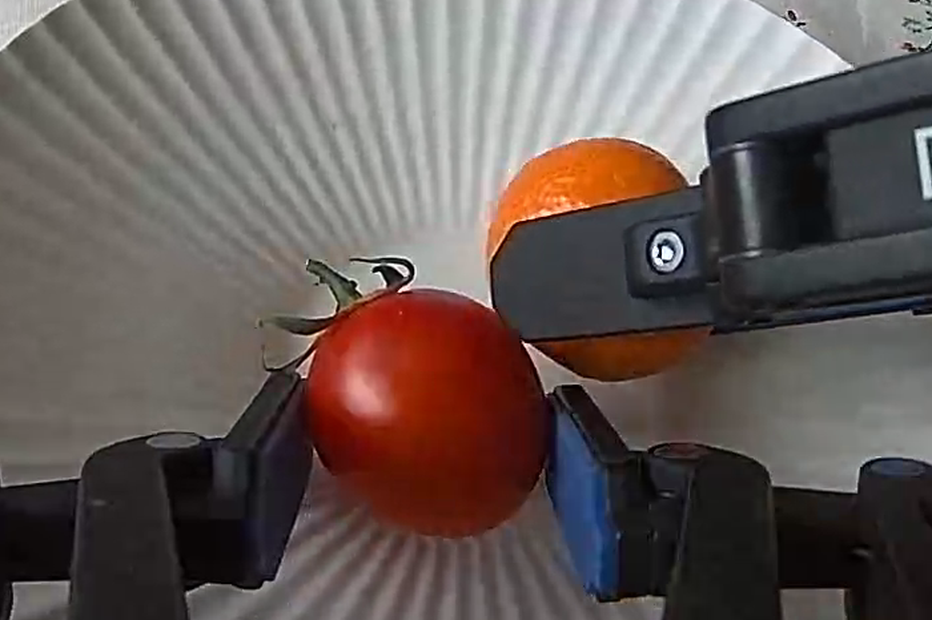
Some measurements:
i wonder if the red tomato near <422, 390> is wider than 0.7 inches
yes

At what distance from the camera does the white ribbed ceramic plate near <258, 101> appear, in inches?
8 inches.

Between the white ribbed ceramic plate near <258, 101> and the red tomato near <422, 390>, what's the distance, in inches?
Just about 4 inches.

